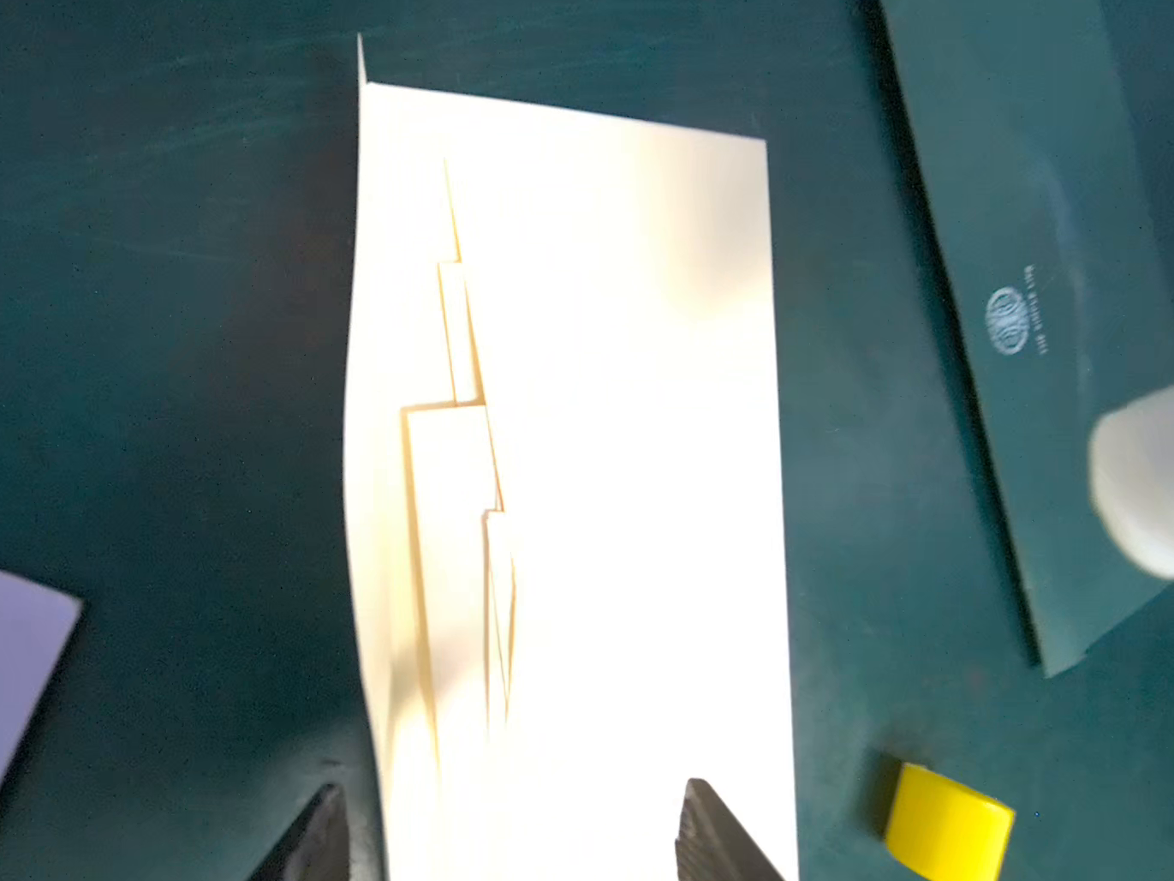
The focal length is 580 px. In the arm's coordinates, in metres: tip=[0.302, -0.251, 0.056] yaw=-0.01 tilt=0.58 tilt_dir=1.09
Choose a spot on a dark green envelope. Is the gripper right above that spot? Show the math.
Dark green envelope: at (1037, 260)
Going straight down, the gripper lands at: (462, 690)
Error right in the image ≈ 0.198 m
Error up in the image ≈ 0.116 m
Image right, in the arm's axes = (cos(yaw), sin(yaw)) = (cos(-0.01), sin(-0.01)) = (1.000, -0.010)
Image up, in the arm's axes = (-sin(yaw), cos(yaw)) = (0.010, 1.000)
Move = error right · image right + error up · image up = 0.198 · (1.000, -0.010) + 0.116 · (0.010, 1.000) = (0.199, 0.114) m
Goal = tip + move = (0.302, -0.251) + (0.199, 0.114) = (0.501, -0.137) m
Distance to move = √(0.199² + 0.114²) = 0.229 m
Lined up (within 0.02 m)? 0.229 ≥ 0.02, so no
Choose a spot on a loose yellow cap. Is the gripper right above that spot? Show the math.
Loose yellow cap: at (946, 829)
Going straight down, the gripper lands at: (462, 690)
Error right in the image ≈ 0.139 m
Error up in the image ≈ -0.047 m
Image right, in the arm's axes = (cos(yaw), sin(yaw)) = (cos(-0.01), sin(-0.01)) = (1.000, -0.010)
Image up, in the arm's axes = (-sin(yaw), cos(yaw)) = (0.010, 1.000)
Move = error right · image right + error up · image up = 0.139 · (1.000, -0.010) + (-0.047) · (0.010, 1.000) = (0.139, -0.048) m
Goal = tip + move = (0.302, -0.251) + (0.139, -0.048) = (0.441, -0.299) m
Distance to move = √(0.139² + (-0.048)²) = 0.147 m
Lined up (within 0.02 m)? 0.147 ≥ 0.02, so no
